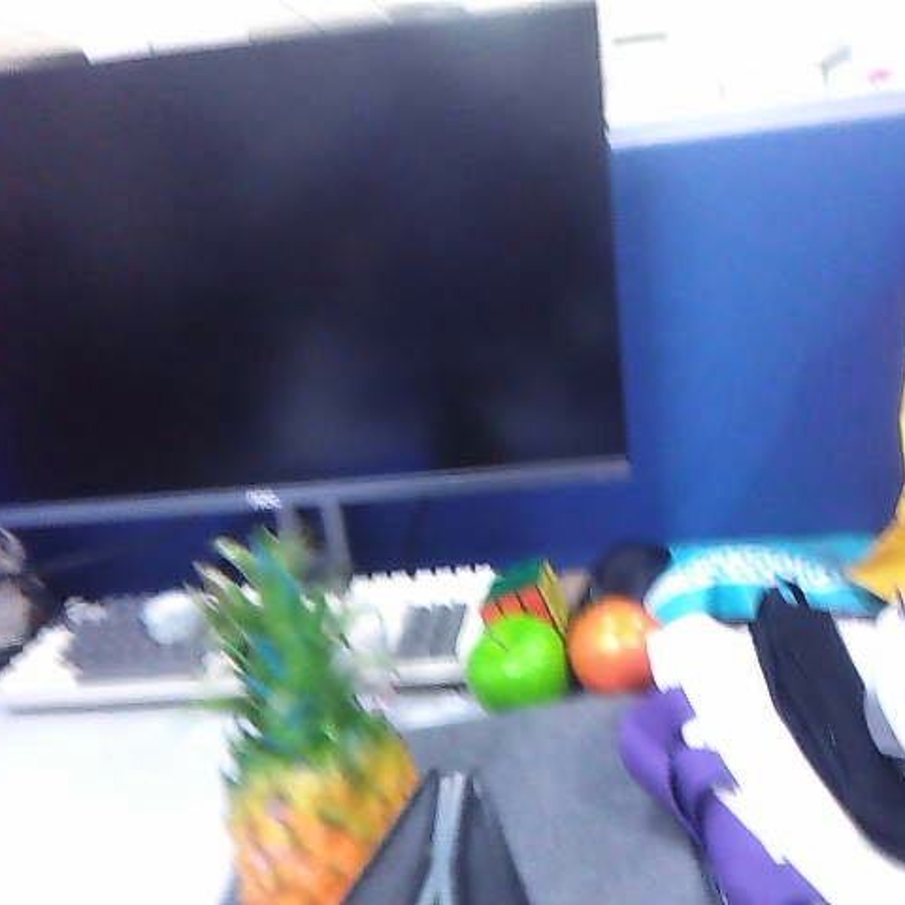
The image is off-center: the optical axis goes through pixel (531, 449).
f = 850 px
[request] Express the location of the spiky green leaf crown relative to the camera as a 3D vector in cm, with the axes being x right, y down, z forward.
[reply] (-12.1, 8.7, 41.3)
